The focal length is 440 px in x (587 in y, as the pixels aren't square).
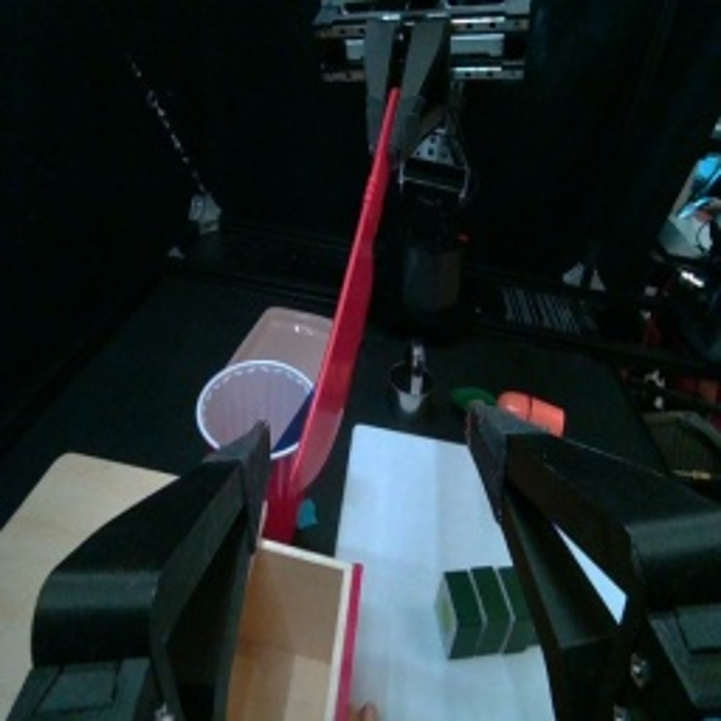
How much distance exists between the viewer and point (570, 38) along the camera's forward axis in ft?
2.215

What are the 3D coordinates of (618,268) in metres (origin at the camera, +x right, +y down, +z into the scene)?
(0.487, -0.141, 0.816)

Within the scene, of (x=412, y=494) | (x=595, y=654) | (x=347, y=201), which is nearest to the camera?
(x=595, y=654)

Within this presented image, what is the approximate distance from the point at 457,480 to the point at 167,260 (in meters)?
0.525

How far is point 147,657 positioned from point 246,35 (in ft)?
2.640

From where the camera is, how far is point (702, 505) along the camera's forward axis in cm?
7.9

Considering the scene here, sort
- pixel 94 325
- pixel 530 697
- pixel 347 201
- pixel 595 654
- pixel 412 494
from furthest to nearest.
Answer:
pixel 347 201, pixel 94 325, pixel 412 494, pixel 530 697, pixel 595 654

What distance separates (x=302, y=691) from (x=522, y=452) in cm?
19.6

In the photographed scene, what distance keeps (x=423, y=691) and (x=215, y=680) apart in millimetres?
288

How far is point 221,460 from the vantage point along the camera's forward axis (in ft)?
0.364

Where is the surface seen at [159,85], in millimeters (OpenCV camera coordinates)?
(-306, -321, 653)

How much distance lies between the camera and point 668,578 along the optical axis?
2.94 inches

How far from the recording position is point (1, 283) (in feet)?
1.414

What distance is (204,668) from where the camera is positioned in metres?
0.099

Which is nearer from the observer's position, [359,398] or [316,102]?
[359,398]

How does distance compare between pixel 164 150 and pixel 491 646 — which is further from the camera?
pixel 164 150

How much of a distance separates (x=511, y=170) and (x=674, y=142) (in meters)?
0.261

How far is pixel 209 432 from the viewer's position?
0.336 metres

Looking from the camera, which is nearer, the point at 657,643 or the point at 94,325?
the point at 657,643

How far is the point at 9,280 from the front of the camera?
1.439 feet

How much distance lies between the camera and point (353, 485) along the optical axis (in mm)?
465

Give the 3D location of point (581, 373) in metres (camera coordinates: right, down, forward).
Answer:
(0.331, 0.006, 0.648)
